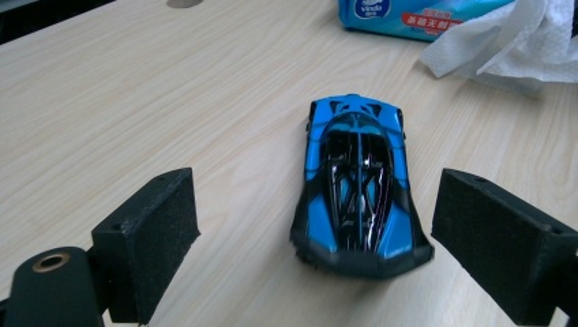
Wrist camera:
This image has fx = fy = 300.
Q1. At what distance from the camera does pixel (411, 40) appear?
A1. 31.6 cm

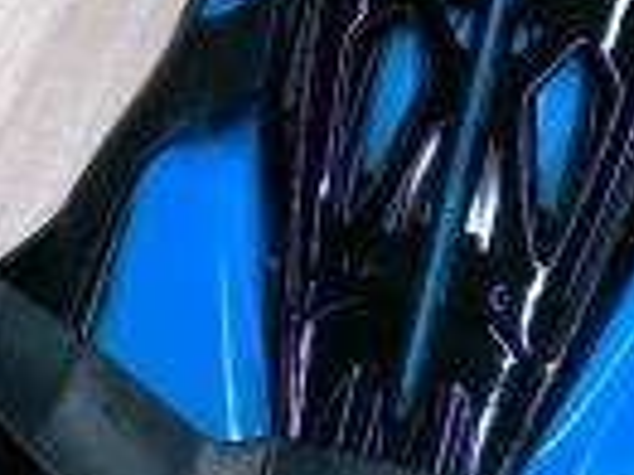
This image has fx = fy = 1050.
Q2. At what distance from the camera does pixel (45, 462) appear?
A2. 6.8 cm

